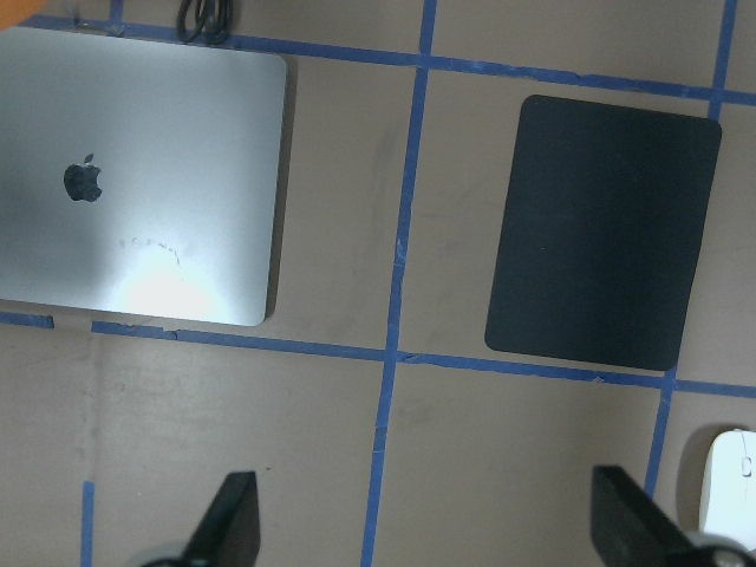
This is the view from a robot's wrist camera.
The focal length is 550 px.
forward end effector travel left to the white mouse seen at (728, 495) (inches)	11.6
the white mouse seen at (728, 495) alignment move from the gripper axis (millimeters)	286 right and 158 down
